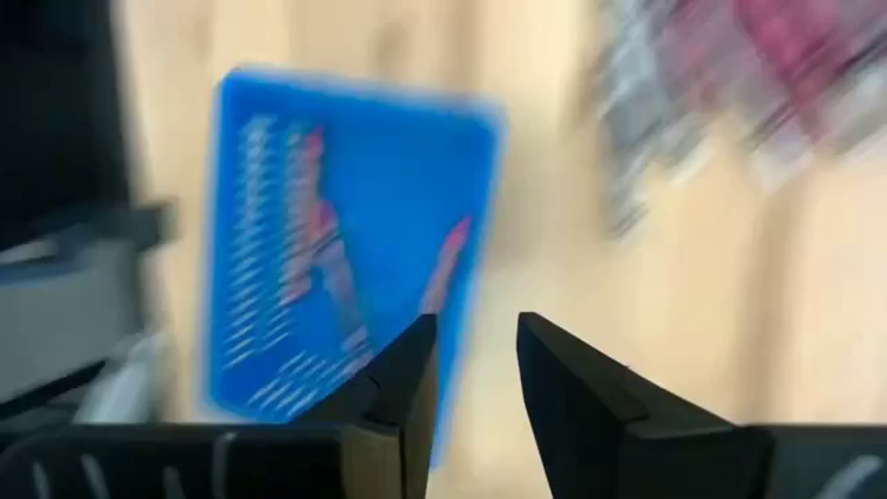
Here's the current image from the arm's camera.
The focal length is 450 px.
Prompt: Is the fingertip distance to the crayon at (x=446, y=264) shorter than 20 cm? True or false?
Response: true

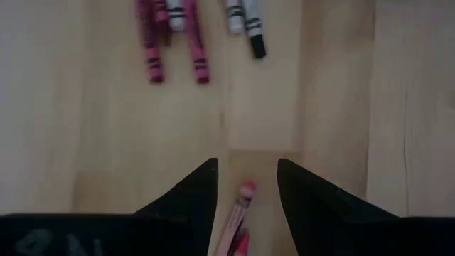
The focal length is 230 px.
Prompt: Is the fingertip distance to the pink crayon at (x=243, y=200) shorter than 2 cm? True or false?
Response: false

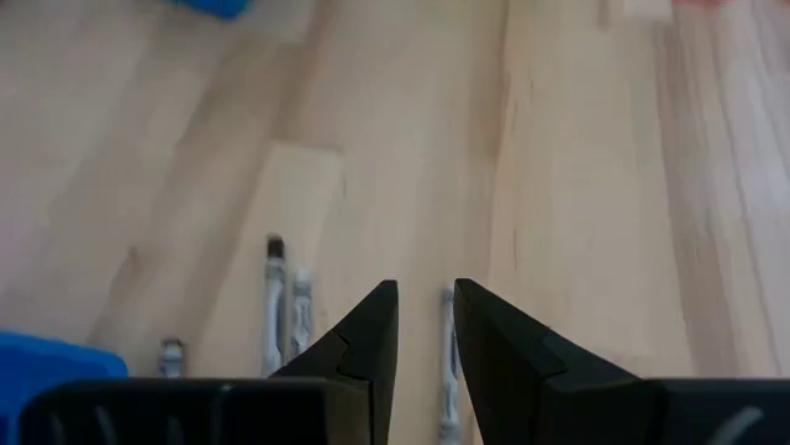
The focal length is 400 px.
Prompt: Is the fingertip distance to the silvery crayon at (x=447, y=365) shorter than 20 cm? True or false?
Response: true

